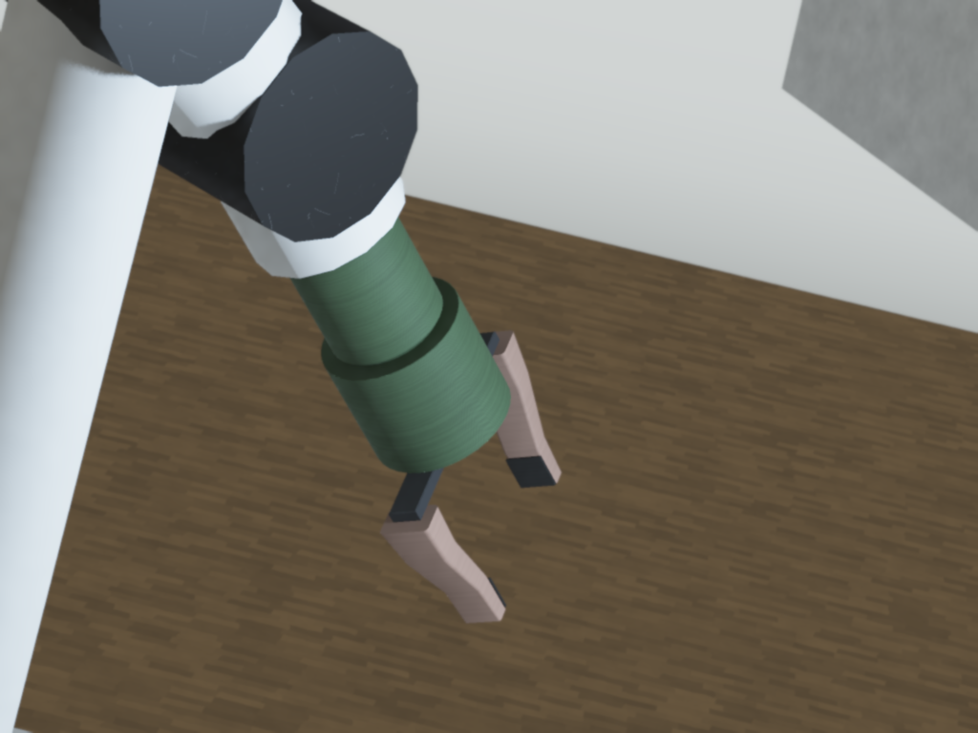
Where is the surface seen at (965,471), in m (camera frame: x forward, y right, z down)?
(5.655, 0.690, 0.152)

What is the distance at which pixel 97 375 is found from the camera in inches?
59.35

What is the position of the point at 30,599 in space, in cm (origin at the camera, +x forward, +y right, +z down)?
(152.4, -17.9, 9.1)

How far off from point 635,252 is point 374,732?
1.931 metres

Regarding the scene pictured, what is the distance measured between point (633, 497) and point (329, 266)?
3714 mm

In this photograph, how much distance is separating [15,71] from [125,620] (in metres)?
3.223

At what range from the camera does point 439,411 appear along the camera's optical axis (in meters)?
1.669

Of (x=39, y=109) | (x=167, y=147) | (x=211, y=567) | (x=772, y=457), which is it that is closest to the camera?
(x=39, y=109)

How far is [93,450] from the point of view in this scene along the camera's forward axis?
200.94 inches

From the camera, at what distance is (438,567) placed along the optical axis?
1.691 metres

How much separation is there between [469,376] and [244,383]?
3.770 m

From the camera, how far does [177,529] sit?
16.141ft

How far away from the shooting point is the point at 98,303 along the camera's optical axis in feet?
4.875

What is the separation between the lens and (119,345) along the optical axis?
5.468 meters

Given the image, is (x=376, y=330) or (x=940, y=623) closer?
(x=376, y=330)

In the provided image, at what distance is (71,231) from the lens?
1.466 metres

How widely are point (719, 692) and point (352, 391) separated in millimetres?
3153

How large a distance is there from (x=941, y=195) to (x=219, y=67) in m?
5.475

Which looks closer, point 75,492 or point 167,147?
point 167,147

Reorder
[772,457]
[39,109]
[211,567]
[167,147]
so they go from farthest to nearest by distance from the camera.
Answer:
1. [772,457]
2. [211,567]
3. [167,147]
4. [39,109]

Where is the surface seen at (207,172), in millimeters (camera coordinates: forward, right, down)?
(1569, -113, -78)

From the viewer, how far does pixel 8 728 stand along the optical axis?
155.0 cm

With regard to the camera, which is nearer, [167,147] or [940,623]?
[167,147]
